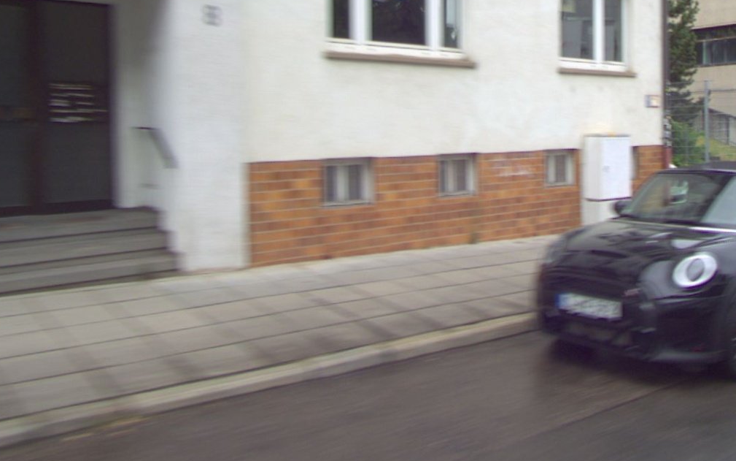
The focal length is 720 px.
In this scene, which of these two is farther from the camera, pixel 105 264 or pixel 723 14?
pixel 723 14

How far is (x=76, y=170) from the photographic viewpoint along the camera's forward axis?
26.7 feet

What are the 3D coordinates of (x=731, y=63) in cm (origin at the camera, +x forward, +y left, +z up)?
(3116, -1673, 725)

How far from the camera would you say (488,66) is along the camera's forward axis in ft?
31.2

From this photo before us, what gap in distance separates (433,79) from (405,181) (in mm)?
1317

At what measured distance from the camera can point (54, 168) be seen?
8.00 metres

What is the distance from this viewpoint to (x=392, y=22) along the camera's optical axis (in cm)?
1239

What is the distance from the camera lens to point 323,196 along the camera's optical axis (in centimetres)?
1015

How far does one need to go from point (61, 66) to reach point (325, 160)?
9.63 ft

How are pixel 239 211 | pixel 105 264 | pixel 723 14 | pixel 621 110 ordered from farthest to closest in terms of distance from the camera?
1. pixel 723 14
2. pixel 621 110
3. pixel 239 211
4. pixel 105 264

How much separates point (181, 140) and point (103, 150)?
4.62 ft

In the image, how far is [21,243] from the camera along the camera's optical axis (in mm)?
7148

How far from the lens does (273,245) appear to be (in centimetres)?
801

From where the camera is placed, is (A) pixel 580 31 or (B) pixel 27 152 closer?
(B) pixel 27 152

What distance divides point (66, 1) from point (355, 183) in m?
3.81

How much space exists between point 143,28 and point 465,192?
445cm

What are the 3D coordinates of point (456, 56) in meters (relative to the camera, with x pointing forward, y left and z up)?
(9.33, -1.17, 2.19)

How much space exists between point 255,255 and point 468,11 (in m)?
4.21

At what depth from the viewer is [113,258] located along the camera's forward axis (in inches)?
289

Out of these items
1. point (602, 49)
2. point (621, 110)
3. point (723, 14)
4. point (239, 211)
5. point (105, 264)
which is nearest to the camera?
point (105, 264)

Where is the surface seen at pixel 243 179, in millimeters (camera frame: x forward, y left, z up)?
(7686, 1267, 522)

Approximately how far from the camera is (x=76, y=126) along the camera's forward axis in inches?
317

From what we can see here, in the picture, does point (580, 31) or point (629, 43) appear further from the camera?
point (580, 31)
